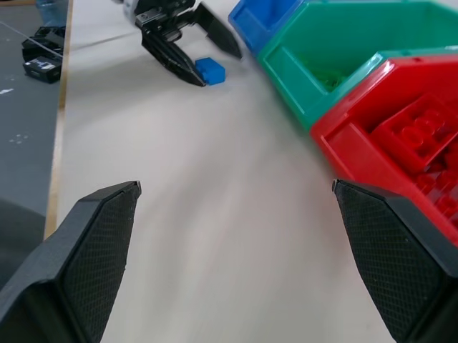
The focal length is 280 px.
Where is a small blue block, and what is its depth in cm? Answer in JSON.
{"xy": [213, 71], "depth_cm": 28.7}
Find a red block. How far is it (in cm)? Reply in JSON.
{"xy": [388, 137], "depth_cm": 16.6}
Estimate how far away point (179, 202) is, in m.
0.189
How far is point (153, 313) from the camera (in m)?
0.139
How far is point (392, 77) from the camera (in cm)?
17.4
